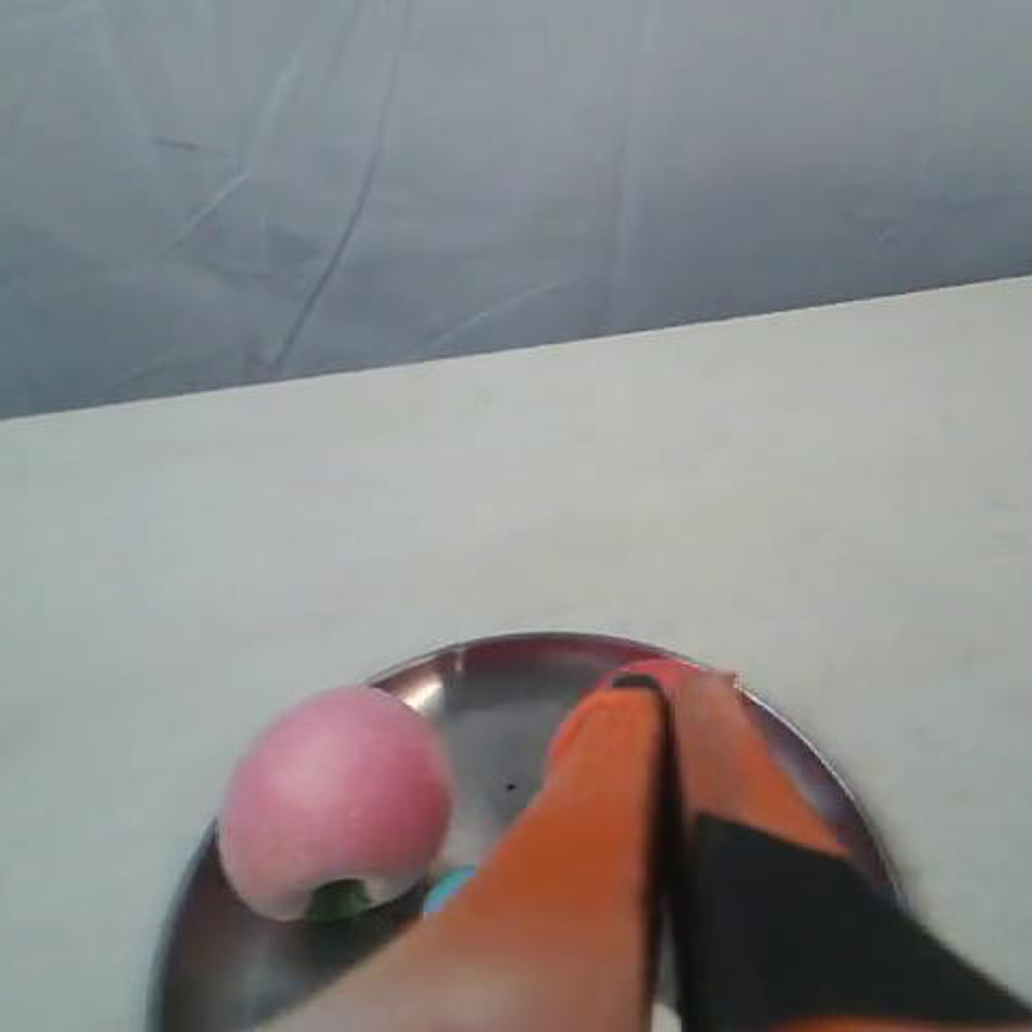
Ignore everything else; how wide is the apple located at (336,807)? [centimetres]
7 cm.
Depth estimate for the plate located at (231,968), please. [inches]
14 in.
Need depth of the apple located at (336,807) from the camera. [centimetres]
34 cm.
